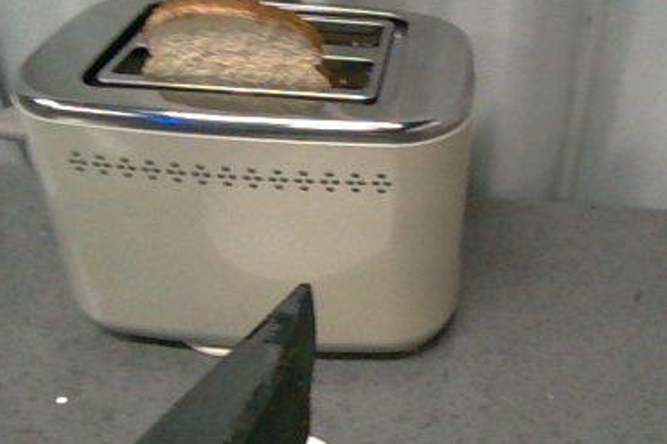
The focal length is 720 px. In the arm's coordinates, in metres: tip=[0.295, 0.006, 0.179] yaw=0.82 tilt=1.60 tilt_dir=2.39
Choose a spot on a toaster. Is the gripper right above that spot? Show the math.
Toaster: at (250, 214)
Going straight down, the gripper lands: below the image
Gap right in the image ≈ -0.108 m
Gap up in the image ≈ 0.245 m
Image right, in the arm's axes = (cos(yaw), sin(yaw)) = (cos(0.82), sin(0.82)) = (0.682, 0.731)
Image up, in the arm's axes = (-sin(yaw), cos(yaw)) = (-0.731, 0.682)
Move = gap right × image right + gap up × image up = -0.108 × (0.682, 0.731) + 0.245 × (-0.731, 0.682) = (-0.253, 0.088) m
Target = tip + move = (0.295, 0.006) + (-0.253, 0.088) = (0.042, 0.094) m
Length of the move = √((-0.253)² + 0.088²) = 0.268 m
Lined up (within 0.02 m)? 0.268 ≥ 0.02, so no
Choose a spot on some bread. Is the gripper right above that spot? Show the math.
Bread: at (232, 45)
Going straight down, the gripper lands: below the image
Gap right in the image ≈ -0.118 m
Gap up in the image ≈ 0.277 m
Image right, in the arm's axes = (cos(yaw), sin(yaw)) = (cos(0.82), sin(0.82)) = (0.682, 0.731)
Image up, in the arm's axes = (-sin(yaw), cos(yaw)) = (-0.731, 0.682)
Move = gap right × image right + gap up × image up = -0.118 × (0.682, 0.731) + 0.277 × (-0.731, 0.682) = (-0.283, 0.103) m
Target = tip + move = (0.295, 0.006) + (-0.283, 0.103) = (0.012, 0.109) m
Length of the move = √((-0.283)² + 0.103²) = 0.301 m
Lined up (within 0.02 m)? 0.301 ≥ 0.02, so no
